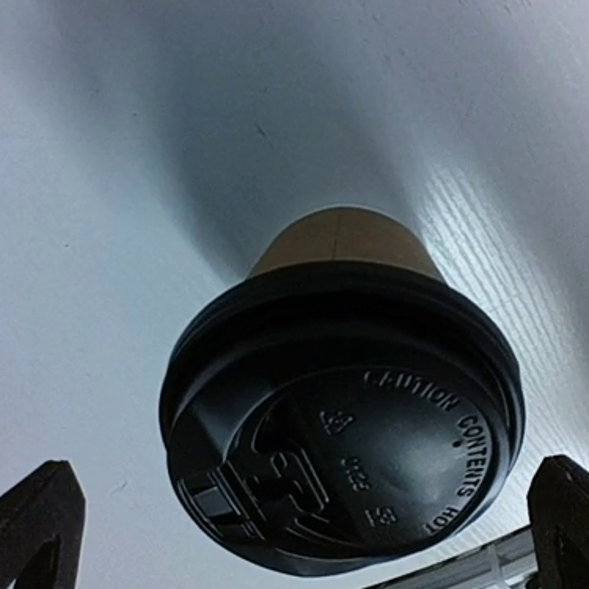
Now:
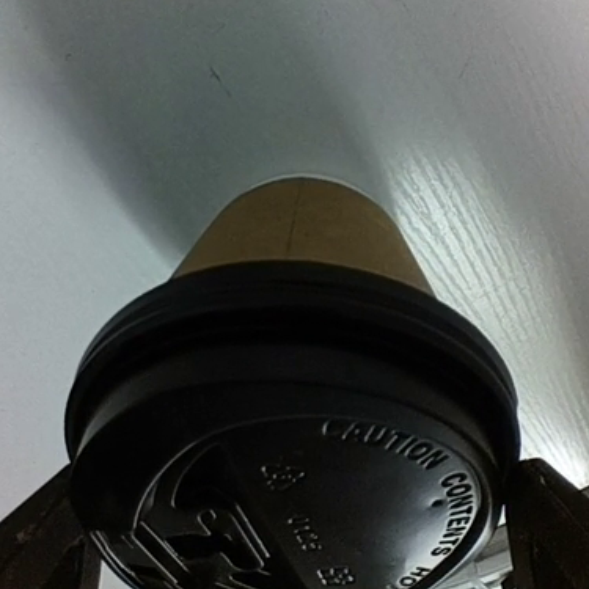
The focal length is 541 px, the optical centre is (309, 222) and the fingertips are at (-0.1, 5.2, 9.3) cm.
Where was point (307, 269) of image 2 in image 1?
[349, 265]
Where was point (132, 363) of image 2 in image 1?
[217, 345]
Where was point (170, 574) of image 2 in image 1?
[249, 516]
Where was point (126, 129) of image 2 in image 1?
[187, 176]
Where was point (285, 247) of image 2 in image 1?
[330, 255]
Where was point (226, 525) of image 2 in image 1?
[294, 470]
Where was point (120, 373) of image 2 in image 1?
[212, 354]
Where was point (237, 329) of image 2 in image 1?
[300, 316]
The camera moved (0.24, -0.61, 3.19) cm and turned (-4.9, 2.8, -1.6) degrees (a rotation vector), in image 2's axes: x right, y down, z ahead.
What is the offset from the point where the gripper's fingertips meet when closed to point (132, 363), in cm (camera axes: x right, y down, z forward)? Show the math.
Same point in image 1: (217, 345)
Lens distortion: large, but it has little effect on this depth
With the camera's turn undone = (217, 345) rotated by (4.9, -2.8, 1.6) degrees = (188, 295)
Parallax in y = 295 - 363 = -68 px
Pixels from centre = 295 - 222 = 73 px
Depth = (focal length * move down - pixels from centre * move ahead) / parallax = (541 * (-0.61) - 73 * 3.19) / (-68) = (-330.01 - 232.87) / (-68) = -562.88 / (-68) = 8.3 cm
Right of the camera ≈ -2.9 cm
Down from the camera ≈ 2.3 cm
Offset = (right, down, depth) - fingertips = (-2.9, 2.3, 8.3) - (-0.1, 5.2, 9.3) = (-2.8, -2.9, -1.0) cm
Between the fingers? no
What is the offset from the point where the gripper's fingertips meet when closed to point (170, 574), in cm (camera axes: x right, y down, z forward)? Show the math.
Same point in image 1: (249, 516)
Lens distortion: too large to triangulate
Depth ≈ 8.2 cm
Right of the camera ≈ -2.5 cm
Down from the camera ≈ 6.4 cm
Offset = (right, down, depth) - fingertips = (-2.5, 6.4, 8.2) - (-0.1, 5.2, 9.3) = (-2.4, 1.2, -1.1) cm
Between the fingers? maybe
